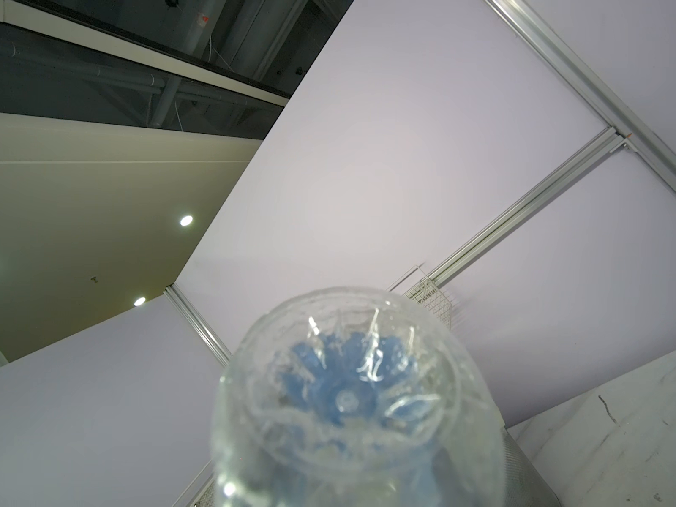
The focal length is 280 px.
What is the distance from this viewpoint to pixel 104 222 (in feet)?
7.150

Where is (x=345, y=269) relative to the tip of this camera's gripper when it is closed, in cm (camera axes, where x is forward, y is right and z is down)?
(68.3, 2.0, -0.9)

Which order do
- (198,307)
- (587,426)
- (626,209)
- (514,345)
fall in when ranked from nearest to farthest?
(626,209)
(587,426)
(514,345)
(198,307)

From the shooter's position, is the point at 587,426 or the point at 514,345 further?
the point at 514,345

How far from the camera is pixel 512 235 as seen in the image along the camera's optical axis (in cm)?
60.8

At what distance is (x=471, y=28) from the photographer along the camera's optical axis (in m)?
0.543

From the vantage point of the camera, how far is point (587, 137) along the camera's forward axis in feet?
1.684

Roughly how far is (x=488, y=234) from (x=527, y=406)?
417 mm

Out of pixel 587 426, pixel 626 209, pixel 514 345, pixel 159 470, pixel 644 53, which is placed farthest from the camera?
pixel 159 470

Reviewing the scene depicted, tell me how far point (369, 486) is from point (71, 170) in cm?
237.3

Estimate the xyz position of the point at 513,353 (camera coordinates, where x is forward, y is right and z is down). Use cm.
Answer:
(67.0, 42.3, 22.3)

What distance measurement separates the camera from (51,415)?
0.702 m

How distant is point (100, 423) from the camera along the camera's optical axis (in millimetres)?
749

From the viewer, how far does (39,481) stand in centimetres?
63.5

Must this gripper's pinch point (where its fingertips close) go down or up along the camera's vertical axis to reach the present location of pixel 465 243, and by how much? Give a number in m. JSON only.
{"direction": "up", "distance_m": 0.070}

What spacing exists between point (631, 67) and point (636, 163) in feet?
0.524

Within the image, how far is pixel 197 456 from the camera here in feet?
2.747

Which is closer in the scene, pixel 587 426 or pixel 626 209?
pixel 626 209

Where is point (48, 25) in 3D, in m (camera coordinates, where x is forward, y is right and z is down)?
(1.258, -1.246, -0.924)

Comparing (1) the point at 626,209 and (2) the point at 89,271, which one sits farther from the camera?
(2) the point at 89,271

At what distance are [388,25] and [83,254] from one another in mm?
2658

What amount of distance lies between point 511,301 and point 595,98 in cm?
40.0

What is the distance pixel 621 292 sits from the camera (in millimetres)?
558

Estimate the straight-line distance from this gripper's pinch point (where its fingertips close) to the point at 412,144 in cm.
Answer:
63.3

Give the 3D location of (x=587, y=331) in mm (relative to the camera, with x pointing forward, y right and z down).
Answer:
(598, 543, 157)

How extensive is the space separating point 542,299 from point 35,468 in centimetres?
114.3

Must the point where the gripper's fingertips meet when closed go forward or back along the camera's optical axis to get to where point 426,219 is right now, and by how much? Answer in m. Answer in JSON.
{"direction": "forward", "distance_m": 0.569}
